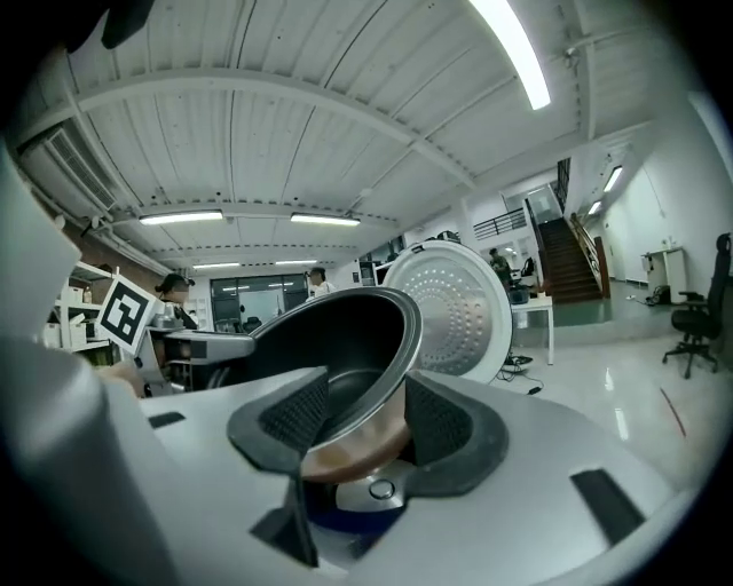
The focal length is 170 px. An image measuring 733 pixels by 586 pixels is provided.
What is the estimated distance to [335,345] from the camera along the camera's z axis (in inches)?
7.83

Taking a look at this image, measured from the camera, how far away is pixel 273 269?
4.859 meters

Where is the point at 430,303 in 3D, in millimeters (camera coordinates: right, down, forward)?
(112, 31, 290)

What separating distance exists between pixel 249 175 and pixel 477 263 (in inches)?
101.52

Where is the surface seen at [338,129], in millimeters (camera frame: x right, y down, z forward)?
(-278, -1595, 1395)

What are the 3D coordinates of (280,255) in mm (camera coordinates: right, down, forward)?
(-2276, -804, 4283)

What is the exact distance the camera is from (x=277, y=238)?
12.039 ft

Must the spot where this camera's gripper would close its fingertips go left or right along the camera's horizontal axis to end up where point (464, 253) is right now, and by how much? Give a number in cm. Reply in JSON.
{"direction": "right", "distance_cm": 14.4}

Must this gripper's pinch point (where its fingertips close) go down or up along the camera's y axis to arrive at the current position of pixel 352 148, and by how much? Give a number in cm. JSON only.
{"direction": "up", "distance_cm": 163.9}

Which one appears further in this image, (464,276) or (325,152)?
(325,152)

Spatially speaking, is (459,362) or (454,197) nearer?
(459,362)

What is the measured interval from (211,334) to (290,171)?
2.403 m

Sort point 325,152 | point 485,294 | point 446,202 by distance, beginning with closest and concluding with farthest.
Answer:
point 485,294, point 325,152, point 446,202

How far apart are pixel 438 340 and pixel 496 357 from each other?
0.104 meters

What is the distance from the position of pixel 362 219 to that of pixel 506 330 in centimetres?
347.6

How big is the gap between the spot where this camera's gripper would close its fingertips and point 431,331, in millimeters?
219

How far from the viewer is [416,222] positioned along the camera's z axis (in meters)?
3.417

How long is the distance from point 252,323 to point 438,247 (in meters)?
4.942

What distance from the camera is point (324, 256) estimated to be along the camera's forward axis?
484.3 centimetres

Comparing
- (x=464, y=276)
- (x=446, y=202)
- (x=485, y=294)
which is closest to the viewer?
(x=485, y=294)

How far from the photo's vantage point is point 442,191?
2.775 meters

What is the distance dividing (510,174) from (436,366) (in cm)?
319.9

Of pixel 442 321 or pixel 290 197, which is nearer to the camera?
pixel 442 321

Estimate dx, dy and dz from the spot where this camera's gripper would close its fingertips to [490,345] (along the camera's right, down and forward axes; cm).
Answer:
(17.0, 2.4, 8.4)

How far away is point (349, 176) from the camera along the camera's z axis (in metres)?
2.183

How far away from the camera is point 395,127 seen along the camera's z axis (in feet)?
4.252

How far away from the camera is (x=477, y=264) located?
20.4 centimetres
